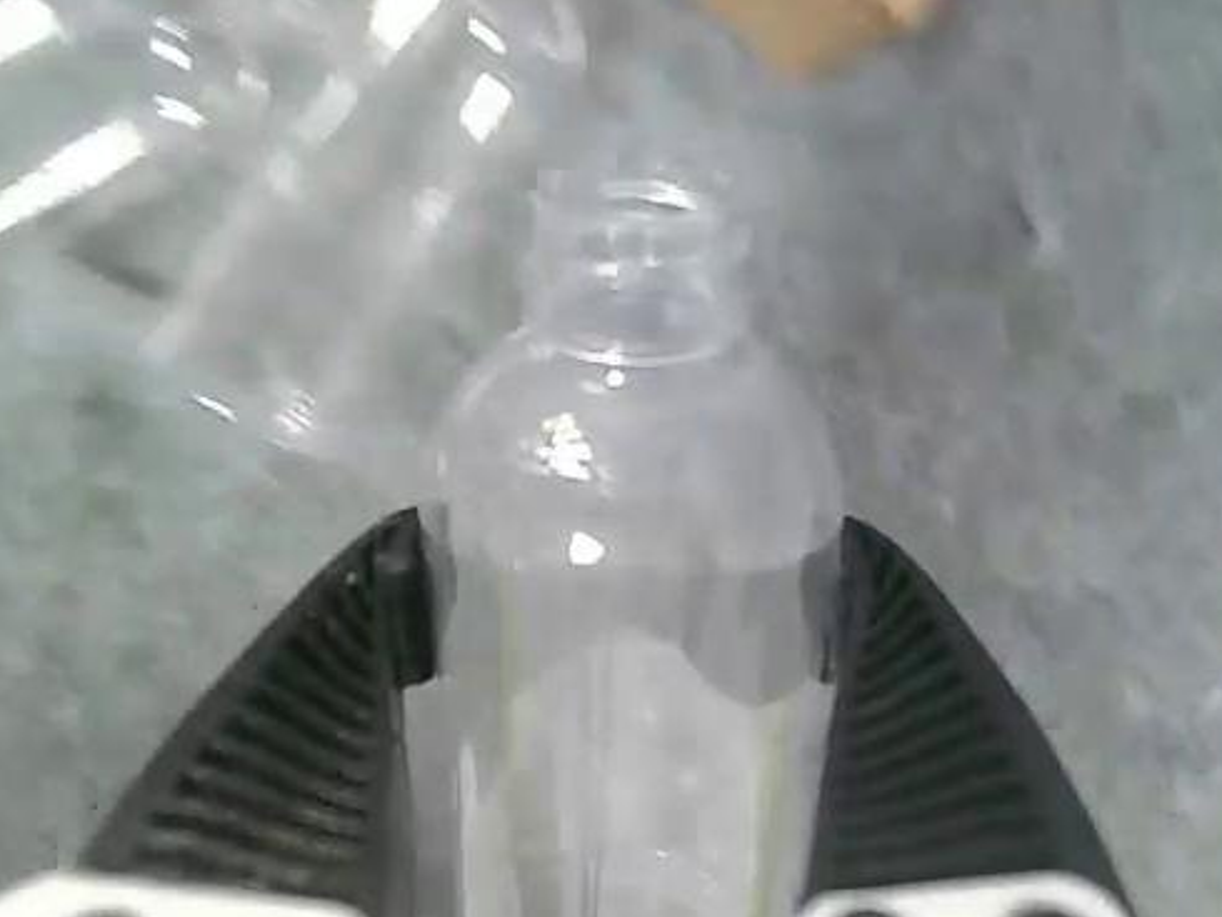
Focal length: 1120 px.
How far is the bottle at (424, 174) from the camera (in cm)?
21.2
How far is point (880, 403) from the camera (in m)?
0.242
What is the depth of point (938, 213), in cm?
24.0
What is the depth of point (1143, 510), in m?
0.254
